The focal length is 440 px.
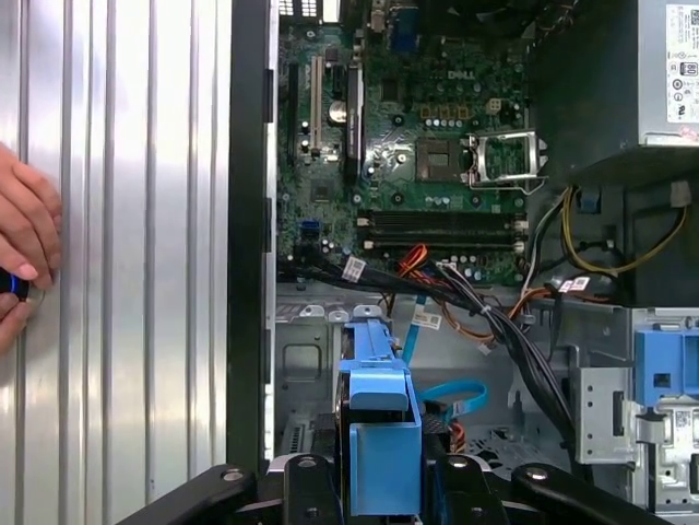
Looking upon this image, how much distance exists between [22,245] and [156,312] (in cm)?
12.3

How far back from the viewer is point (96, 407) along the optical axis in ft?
1.343

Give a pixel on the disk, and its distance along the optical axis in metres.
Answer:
(377, 432), 0.126 metres

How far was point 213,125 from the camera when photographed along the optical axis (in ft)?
1.383

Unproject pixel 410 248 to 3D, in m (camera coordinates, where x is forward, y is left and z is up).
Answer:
(0.400, -0.058, 0.017)

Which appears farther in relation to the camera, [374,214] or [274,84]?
[374,214]

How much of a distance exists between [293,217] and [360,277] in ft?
0.345

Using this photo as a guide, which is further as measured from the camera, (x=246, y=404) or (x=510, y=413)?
(x=510, y=413)

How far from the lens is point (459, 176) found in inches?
16.20

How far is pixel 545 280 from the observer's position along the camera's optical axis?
0.426 meters

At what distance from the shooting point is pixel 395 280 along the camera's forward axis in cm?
33.5

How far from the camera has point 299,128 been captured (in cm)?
40.0

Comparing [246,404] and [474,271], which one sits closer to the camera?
[246,404]

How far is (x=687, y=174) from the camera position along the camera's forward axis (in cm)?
34.2

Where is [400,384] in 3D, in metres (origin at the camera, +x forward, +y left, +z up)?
(0.130, -0.016, -0.035)

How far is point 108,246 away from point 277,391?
213 mm

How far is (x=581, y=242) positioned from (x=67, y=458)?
54.2 centimetres

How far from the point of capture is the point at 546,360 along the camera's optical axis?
337mm
